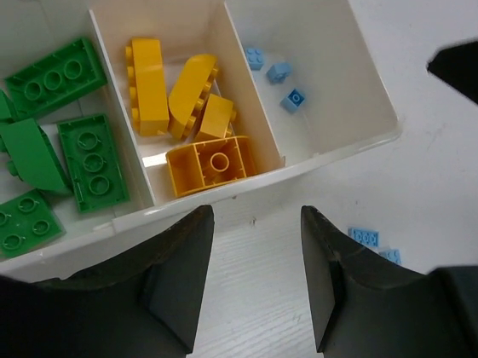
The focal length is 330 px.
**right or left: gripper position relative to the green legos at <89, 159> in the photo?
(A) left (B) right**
B

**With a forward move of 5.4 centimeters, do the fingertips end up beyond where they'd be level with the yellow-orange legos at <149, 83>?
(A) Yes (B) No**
B

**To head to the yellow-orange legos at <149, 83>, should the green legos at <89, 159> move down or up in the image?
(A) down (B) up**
B

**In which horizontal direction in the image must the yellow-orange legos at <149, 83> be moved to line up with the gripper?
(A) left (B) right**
B

